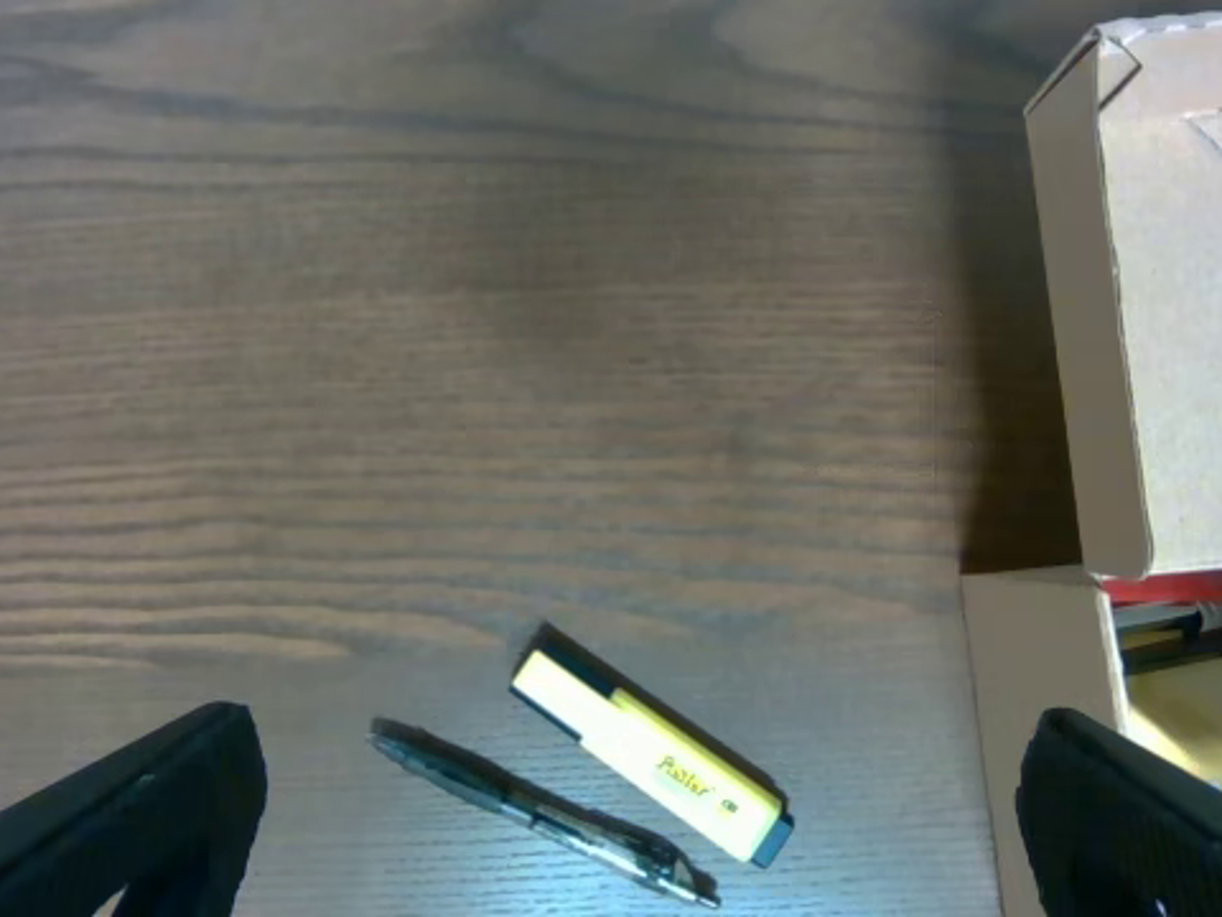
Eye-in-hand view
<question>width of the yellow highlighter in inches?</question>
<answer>1.0</answer>
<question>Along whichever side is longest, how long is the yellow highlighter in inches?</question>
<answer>4.5</answer>
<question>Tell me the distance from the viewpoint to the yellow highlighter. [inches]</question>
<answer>11.9</answer>
